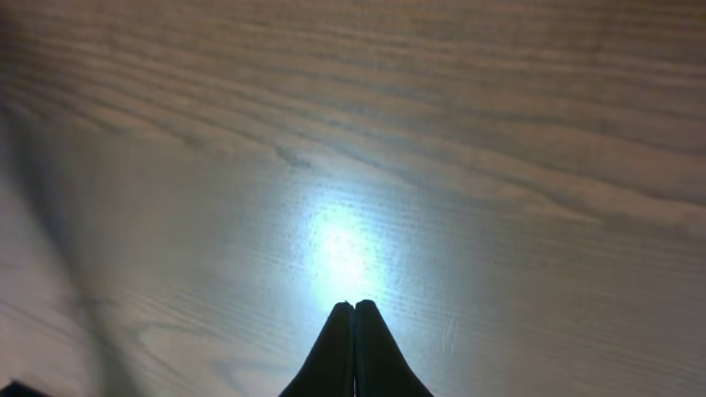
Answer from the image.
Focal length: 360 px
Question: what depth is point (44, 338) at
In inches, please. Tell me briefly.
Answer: The depth of point (44, 338) is 17.0 in.

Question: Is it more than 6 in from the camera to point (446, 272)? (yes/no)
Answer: yes

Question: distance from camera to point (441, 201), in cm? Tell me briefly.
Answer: Point (441, 201) appears at a camera distance of 22.8 cm.

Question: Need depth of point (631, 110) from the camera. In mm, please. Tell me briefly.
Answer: From where the picture was taken, point (631, 110) is about 183 mm away.

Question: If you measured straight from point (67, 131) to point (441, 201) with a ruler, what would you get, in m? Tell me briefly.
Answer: A straight line from point (67, 131) to point (441, 201) would be 0.325 m long.

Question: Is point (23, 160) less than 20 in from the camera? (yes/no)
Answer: yes

